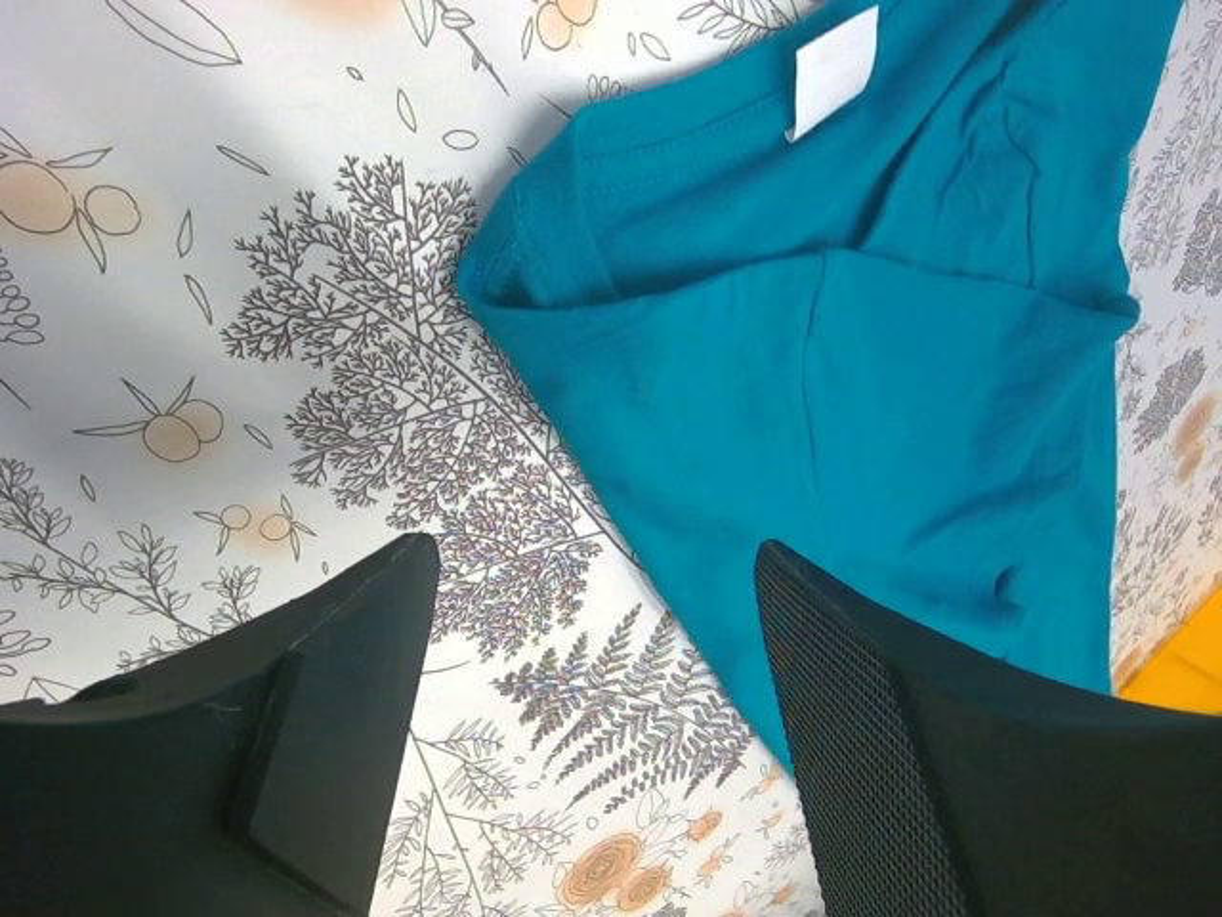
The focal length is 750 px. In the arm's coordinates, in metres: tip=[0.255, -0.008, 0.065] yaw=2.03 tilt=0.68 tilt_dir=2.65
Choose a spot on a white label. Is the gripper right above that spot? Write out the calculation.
White label: at (837, 62)
Spot straight below the gripper: (478, 453)
Gap right in the picture ≈ 0.098 m
Gap up in the picture ≈ 0.085 m
Picture right, in the arm's axes = (cos(yaw), sin(yaw)) = (cos(2.03), sin(2.03)) = (-0.443, 0.896)
Picture up, in the arm's axes = (-sin(yaw), cos(yaw)) = (-0.896, -0.443)
Move = gap right · picture right + gap up · picture up = 0.098 · (-0.443, 0.896) + 0.085 · (-0.896, -0.443) = (-0.120, 0.050) m
New position = tip + move = (0.255, -0.008) + (-0.120, 0.050) = (0.135, 0.042) m
Length of the move = √((-0.120)² + 0.050²) = 0.130 m
Lined up (within 0.02 m)? 0.130 ≥ 0.02, so no
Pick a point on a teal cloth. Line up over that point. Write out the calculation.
Teal cloth: at (833, 342)
Spot straight below the gripper: (478, 453)
Gap right in the picture ≈ 0.114 m
Gap up in the picture ≈ 0.009 m
Picture right, in the arm's axes = (cos(yaw), sin(yaw)) = (cos(2.03), sin(2.03)) = (-0.443, 0.896)
Picture up, in the arm's axes = (-sin(yaw), cos(yaw)) = (-0.896, -0.443)
Move = gap right · picture right + gap up · picture up = 0.114 · (-0.443, 0.896) + 0.009 · (-0.896, -0.443) = (-0.059, 0.098) m
New position = tip + move = (0.255, -0.008) + (-0.059, 0.098) = (0.196, 0.090) m
Length of the move = √((-0.059)² + 0.098²) = 0.114 m
Lined up already (within 0.02 m)? 0.114 ≥ 0.02, so no
